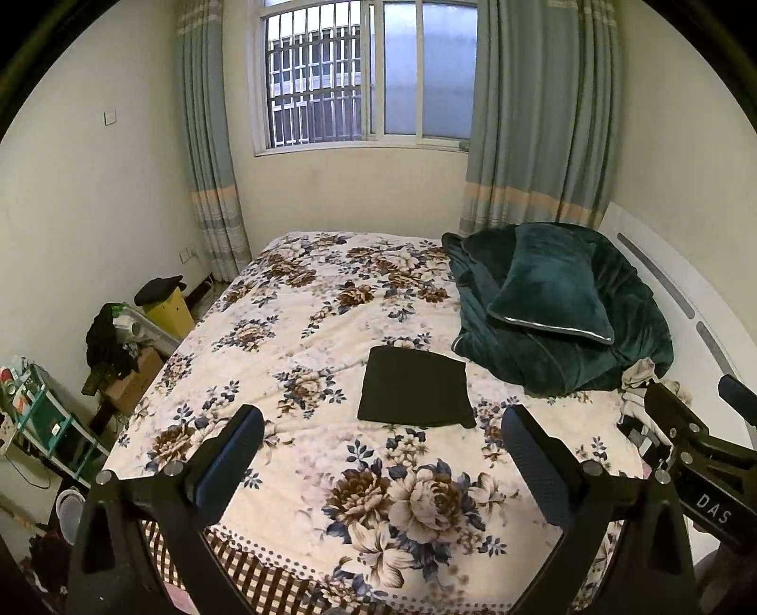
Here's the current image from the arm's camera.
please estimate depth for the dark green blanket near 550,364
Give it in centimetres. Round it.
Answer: 60 centimetres
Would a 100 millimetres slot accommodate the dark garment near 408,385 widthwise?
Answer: no
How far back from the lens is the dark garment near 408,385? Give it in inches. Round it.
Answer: 27 inches
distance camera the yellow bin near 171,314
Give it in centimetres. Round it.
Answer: 115 centimetres
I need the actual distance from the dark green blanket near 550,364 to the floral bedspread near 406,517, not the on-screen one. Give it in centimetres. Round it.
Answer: 47 centimetres
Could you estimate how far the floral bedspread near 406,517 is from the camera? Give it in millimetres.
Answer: 443 millimetres
